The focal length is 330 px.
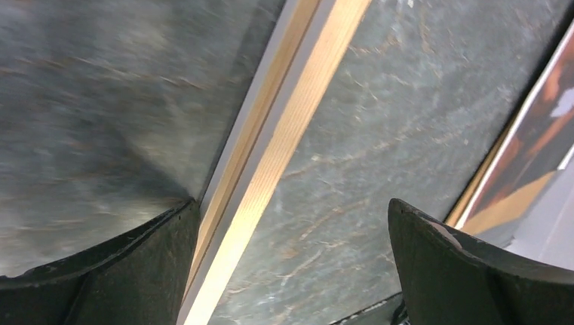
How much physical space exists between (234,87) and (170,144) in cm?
3.3

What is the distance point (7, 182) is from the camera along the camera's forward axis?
10.6 centimetres

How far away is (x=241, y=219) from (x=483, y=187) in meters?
0.30

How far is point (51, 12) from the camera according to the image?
8.9 centimetres

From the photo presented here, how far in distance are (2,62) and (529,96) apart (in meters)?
0.35

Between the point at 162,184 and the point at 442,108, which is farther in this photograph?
the point at 442,108

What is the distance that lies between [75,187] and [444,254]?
4.92 inches

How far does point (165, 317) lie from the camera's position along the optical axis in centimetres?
11.0

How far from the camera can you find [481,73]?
0.745ft

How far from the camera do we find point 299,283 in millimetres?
253

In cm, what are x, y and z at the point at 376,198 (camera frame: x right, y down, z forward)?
(6.8, 2.7, 24.4)

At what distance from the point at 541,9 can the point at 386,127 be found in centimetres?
14.7

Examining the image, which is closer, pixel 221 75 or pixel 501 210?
pixel 221 75

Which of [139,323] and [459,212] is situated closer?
[139,323]

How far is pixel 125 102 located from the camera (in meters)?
0.11

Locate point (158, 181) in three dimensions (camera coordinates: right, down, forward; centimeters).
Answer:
(-5.3, 0.8, 13.6)

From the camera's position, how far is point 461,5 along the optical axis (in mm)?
176

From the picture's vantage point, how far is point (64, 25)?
92mm

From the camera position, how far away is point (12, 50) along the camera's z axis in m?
0.09

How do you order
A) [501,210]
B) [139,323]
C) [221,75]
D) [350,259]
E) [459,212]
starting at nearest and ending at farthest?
[139,323] → [221,75] → [350,259] → [459,212] → [501,210]

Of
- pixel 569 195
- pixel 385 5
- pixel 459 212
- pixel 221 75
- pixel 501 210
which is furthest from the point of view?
pixel 569 195

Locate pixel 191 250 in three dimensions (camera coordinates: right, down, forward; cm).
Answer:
(-4.0, 3.7, 13.7)

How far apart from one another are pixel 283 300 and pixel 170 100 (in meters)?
0.19
